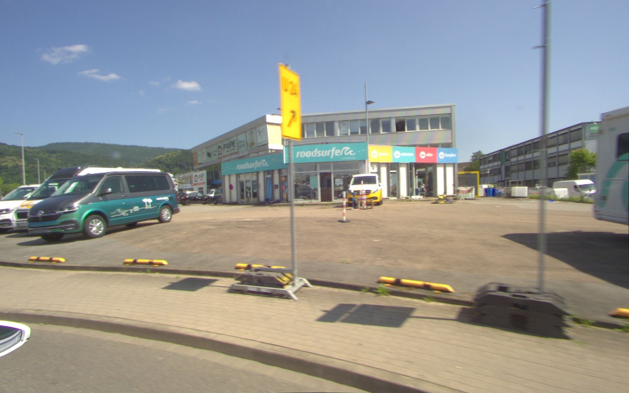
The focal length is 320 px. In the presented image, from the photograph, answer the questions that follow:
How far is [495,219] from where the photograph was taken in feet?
34.9

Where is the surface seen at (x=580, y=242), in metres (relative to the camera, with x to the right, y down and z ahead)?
(5.69, 0.82, 6.89)

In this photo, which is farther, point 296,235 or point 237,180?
point 237,180

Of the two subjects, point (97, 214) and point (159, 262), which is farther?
point (97, 214)

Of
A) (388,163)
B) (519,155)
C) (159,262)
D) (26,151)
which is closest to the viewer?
(159,262)

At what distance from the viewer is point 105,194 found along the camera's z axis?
989cm

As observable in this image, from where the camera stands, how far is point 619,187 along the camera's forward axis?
21.9 ft

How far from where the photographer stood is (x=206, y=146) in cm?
5934

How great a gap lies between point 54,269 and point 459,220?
36.2 ft

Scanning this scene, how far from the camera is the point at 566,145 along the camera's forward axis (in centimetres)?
5354

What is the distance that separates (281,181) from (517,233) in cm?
2176

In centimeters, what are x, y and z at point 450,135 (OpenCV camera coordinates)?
(1687, -804, 3990)

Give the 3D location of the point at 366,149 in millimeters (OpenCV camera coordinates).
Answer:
(3881, -3872, 24443)

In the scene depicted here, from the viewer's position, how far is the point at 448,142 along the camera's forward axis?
4011 cm

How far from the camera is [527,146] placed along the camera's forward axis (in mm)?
66155

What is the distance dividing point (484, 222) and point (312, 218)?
5.39 metres

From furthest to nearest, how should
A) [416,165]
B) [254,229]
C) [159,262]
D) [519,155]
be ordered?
[519,155] → [416,165] → [254,229] → [159,262]

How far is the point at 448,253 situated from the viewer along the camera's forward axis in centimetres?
623

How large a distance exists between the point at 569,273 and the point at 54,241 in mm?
12596

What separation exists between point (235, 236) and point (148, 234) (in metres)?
2.93

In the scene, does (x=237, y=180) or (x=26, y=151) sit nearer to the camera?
(x=237, y=180)

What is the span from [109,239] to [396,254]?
7.89 metres

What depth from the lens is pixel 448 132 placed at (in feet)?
131
